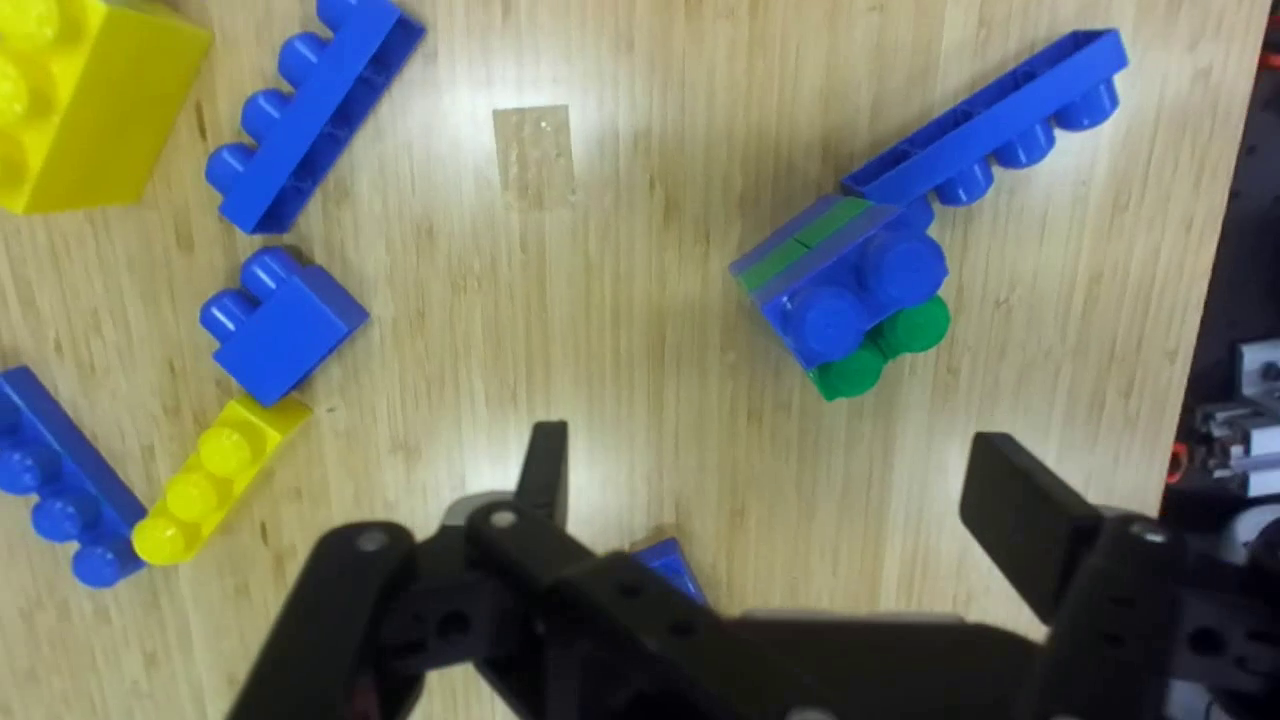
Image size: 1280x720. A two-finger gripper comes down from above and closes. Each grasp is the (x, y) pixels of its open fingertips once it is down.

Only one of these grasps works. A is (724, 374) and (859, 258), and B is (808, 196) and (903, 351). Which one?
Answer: B

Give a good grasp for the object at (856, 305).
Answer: [[758, 361], [935, 197]]

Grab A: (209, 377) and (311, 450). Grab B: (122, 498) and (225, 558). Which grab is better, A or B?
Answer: A

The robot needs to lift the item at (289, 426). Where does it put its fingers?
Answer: [[213, 393], [307, 449]]

